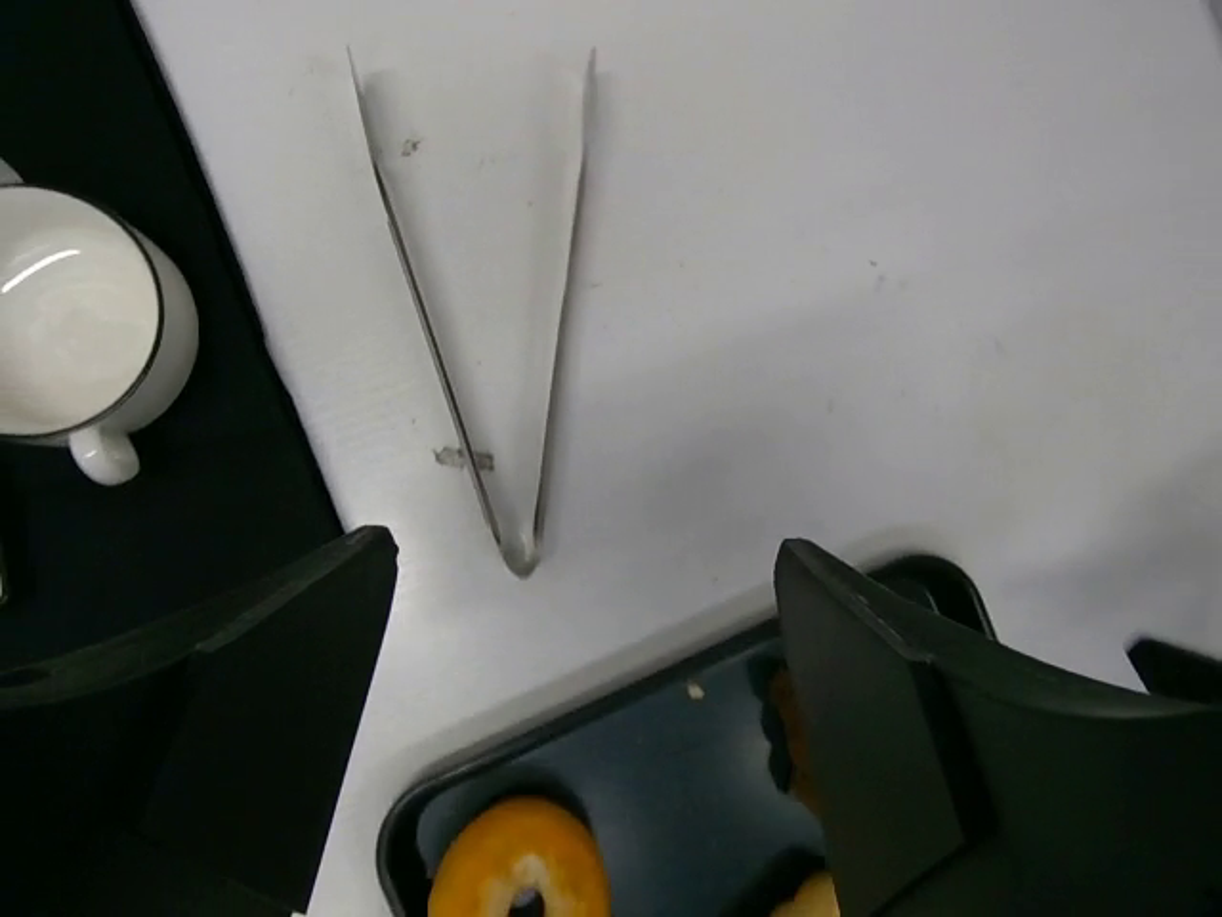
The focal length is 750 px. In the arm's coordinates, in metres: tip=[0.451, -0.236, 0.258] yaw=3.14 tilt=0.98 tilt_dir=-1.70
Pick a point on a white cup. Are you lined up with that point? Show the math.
White cup: pixel (77, 341)
Where the gripper would land, going straight down: (514, 537)
Error right in the picture ≈ -0.205 m
Error up in the picture ≈ 0.090 m
Picture right, in the arm's axes = (cos(yaw), sin(yaw)) = (cos(3.14), sin(3.14)) = (-1.000, 0.002)
Picture up, in the arm's axes = (-sin(yaw), cos(yaw)) = (-0.002, -1.000)
Move = error right × picture right + error up × picture up = -0.205 × (-1.000, 0.002) + 0.090 × (-0.002, -1.000) = (0.205, -0.090) m
Target = tip + move = (0.451, -0.236) + (0.205, -0.090) = (0.656, -0.326) m
Length of the move = √(0.205² + (-0.090)²) = 0.224 m
Lined up (within 0.02 m)? 0.224 ≥ 0.02, so no
